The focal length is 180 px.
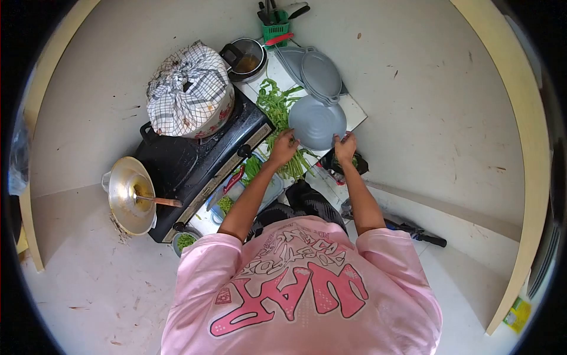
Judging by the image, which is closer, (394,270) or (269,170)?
(394,270)

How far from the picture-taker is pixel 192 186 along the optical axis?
1.973ft

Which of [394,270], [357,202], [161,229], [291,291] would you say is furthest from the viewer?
[161,229]

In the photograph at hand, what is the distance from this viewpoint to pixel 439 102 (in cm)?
32.0

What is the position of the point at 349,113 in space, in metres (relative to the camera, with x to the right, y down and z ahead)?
(0.273, -0.313, 0.726)

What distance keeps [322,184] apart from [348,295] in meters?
1.363

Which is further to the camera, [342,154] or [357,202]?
[342,154]

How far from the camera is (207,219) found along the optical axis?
0.741m

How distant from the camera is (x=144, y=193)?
57.2 cm

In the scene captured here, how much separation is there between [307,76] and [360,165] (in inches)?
27.70

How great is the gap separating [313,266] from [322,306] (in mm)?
94

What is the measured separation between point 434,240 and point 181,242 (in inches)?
50.88

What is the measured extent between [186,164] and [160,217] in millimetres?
258

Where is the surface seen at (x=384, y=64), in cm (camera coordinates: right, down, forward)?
(28.3, -35.2, 39.2)

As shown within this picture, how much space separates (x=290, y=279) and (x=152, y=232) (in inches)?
27.87

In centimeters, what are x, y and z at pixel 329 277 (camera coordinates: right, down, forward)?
(6.9, 15.5, 26.8)

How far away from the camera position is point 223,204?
27.74 inches

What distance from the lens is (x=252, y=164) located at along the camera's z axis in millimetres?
688

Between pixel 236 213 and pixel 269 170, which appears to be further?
pixel 269 170

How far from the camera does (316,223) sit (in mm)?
486

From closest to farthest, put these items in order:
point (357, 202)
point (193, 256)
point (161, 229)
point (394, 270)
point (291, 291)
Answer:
point (291, 291)
point (394, 270)
point (193, 256)
point (357, 202)
point (161, 229)

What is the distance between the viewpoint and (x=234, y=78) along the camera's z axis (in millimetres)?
614

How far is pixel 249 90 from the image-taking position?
673 millimetres
